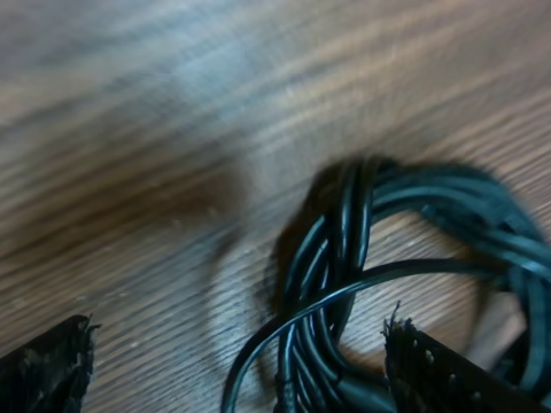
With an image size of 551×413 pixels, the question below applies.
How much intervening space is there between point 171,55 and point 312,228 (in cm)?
7.6

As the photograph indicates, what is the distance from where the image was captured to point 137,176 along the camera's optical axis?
122mm

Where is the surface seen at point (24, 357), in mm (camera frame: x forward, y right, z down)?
(65, -47, 28)

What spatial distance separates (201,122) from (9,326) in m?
0.096

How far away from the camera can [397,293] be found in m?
0.155

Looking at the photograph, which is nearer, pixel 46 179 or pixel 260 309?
pixel 46 179

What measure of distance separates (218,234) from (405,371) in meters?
0.072

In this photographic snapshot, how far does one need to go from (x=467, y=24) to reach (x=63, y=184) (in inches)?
6.08

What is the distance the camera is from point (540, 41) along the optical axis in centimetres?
15.1

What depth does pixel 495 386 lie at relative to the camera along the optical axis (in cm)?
6.5

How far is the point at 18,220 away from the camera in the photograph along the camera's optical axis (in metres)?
0.115

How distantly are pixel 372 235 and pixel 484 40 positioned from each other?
8.4 centimetres

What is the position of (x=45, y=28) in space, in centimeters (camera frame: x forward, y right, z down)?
(10.8, -7.0, -5.5)

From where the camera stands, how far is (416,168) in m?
0.145

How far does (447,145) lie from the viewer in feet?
0.490

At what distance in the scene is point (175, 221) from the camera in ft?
0.419

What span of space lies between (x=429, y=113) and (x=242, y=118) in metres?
0.072

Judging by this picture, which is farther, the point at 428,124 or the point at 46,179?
the point at 428,124

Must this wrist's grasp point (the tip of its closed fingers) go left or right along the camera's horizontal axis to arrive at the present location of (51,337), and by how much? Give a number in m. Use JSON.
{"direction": "left", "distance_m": 0.039}

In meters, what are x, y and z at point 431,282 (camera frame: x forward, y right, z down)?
(0.159, 0.064, 0.032)

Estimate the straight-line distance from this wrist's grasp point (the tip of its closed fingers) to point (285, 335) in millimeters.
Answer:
43

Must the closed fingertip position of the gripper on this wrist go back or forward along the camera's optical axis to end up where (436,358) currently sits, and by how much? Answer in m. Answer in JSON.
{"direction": "back", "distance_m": 0.017}

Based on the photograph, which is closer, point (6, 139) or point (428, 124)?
point (6, 139)

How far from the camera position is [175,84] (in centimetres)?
12.0

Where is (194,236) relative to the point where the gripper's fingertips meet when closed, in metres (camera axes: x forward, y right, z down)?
(0.035, -0.020, -0.023)
